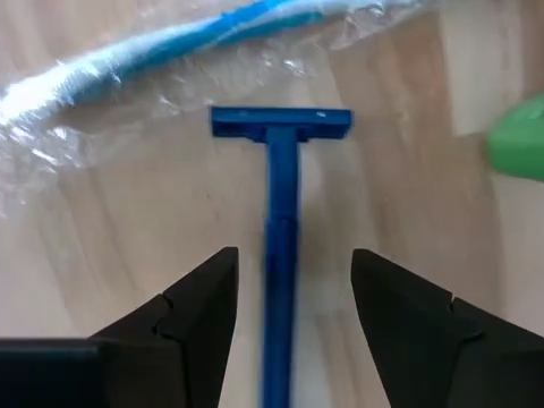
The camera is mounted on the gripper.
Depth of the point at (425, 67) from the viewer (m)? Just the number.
0.109

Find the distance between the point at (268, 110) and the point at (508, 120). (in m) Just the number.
0.072

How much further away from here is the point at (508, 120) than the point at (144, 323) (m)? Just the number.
0.047

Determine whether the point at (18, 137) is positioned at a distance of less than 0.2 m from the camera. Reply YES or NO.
YES

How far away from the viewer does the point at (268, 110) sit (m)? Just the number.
0.101

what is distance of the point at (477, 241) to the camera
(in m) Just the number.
0.119

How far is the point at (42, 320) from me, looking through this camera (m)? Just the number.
0.109

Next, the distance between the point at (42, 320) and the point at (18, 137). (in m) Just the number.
0.055

